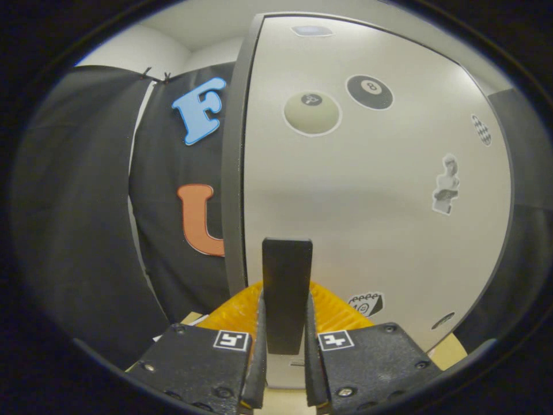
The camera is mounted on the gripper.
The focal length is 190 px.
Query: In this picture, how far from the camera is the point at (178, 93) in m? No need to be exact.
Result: The camera is 0.62 metres from the point at (178, 93).
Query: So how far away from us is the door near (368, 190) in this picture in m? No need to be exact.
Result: 0.15 metres.
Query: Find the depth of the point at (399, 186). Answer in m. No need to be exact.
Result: 0.15 metres or so.
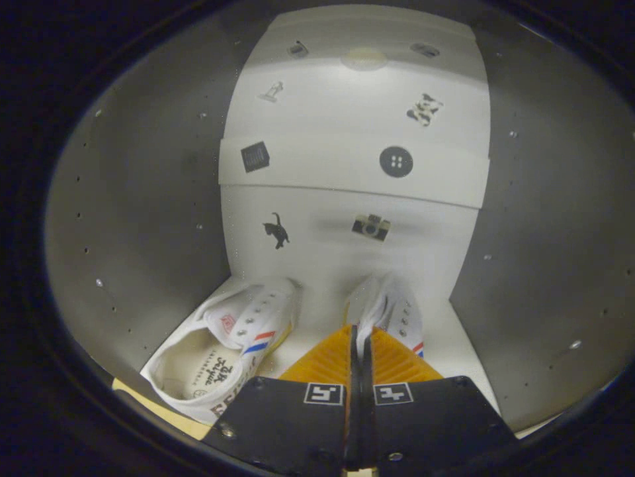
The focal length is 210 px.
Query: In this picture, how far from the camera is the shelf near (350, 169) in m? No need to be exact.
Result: The camera is 0.24 metres from the shelf near (350, 169).
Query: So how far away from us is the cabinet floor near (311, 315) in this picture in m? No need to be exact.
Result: 0.25 metres.
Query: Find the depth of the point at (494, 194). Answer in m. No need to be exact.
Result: 0.18 metres or so.
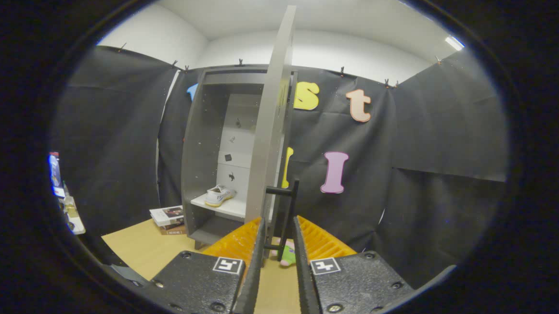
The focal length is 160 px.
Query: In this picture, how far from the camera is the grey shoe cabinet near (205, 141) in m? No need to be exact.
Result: The camera is 0.65 metres from the grey shoe cabinet near (205, 141).
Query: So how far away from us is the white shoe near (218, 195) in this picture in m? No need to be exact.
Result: 0.58 metres.
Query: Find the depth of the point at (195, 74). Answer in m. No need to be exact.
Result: 1.01 metres or so.
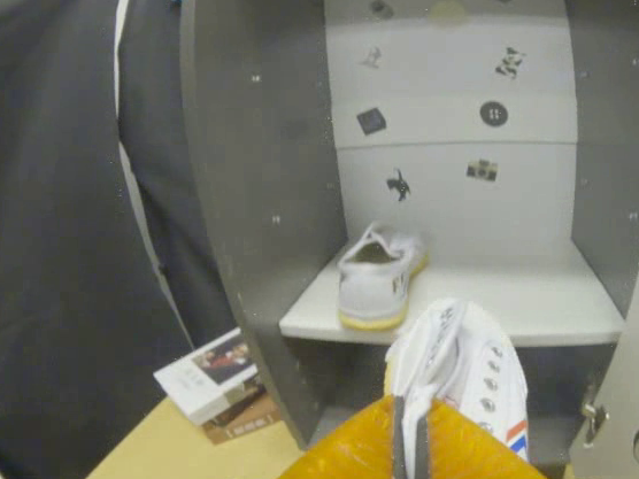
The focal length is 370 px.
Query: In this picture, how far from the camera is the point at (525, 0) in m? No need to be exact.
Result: The camera is 0.36 metres from the point at (525, 0).
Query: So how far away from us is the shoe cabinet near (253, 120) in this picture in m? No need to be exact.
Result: 0.37 metres.
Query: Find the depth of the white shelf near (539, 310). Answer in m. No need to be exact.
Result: 0.32 metres or so.
